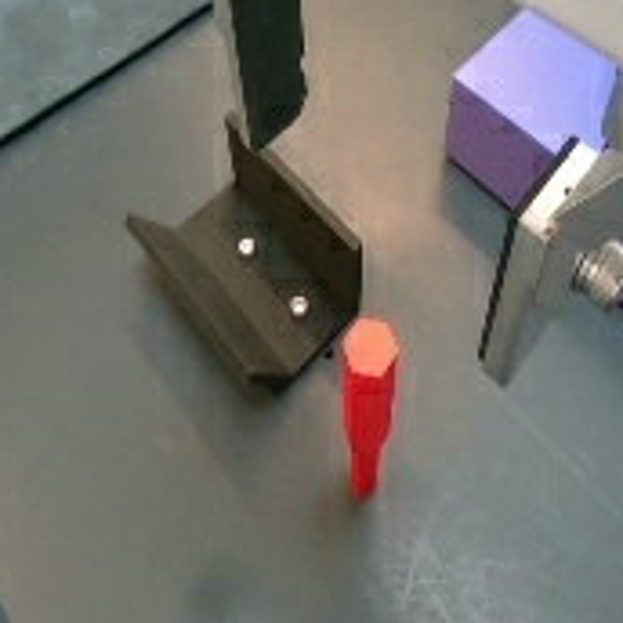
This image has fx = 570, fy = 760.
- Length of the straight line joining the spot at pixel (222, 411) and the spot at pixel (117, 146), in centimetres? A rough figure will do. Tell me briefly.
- roughly 20 centimetres
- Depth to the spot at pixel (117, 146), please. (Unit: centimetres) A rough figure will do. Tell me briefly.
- Close to 44 centimetres.
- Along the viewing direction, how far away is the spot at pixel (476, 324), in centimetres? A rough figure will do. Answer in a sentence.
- That's 35 centimetres.
